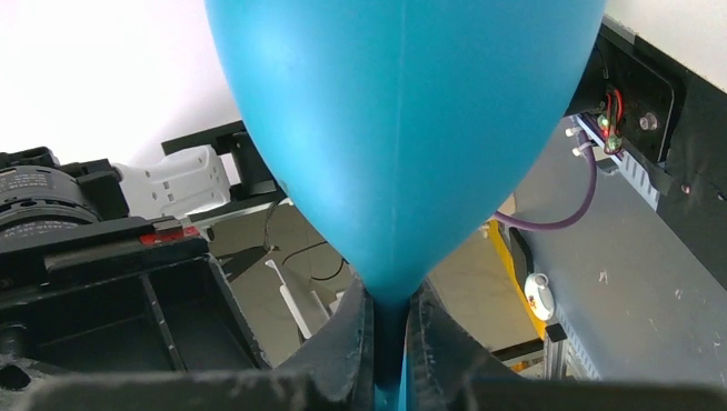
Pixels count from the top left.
- Is the point at (166, 242) nearer the camera than the point at (73, 186), or is it the reverse?
= point at (166, 242)
- Using depth, how far is the point at (166, 242) from the point at (421, 103), in centimetres? A rough figure will do.
= 13
- Is the point at (421, 103) less than 20 centimeters away from where the picture was taken? (yes/no)
= yes
- From the camera, how far is the point at (676, 161), in centimetres? A rough figure will do.
= 33
- Estimate the camera's range to the point at (491, 94). (Unit: centimetres) A rough figure will do.
= 8
- What depth does the camera see the point at (432, 344) at, in centimetres? A rough figure will do.
= 8
